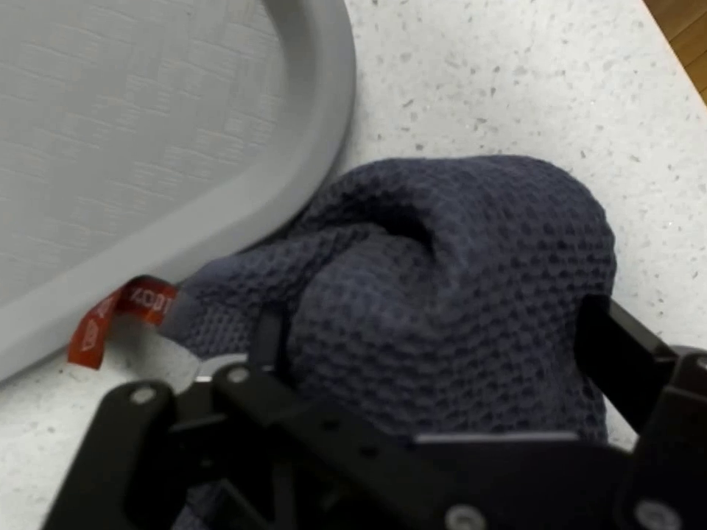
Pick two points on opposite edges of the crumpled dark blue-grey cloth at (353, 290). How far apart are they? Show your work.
Physical size ≈ 11.8 cm
Opposite edges: (181, 284), (582, 299)
Apparent size = √((582 − 181)² + (299 − 284)²) = 401 px
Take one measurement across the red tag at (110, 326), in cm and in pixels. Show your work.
Physical size ≈ 3.7 cm
Opposite edges: (67, 358), (170, 283)
Apparent size = √((170 − 67)² + (358 − 283)²) = 127 px
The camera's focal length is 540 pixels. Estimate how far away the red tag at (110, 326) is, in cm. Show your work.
Depth = focal length × physical size / apparent size = 540 × 3.7 / 127 = 15.7 cm
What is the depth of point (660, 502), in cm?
7.0
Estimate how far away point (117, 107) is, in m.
0.17
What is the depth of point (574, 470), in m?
0.09
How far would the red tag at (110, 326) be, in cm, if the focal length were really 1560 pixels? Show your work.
Depth = focal length × physical size / apparent size = 1560 × 3.7 / 127 = 45.4 cm
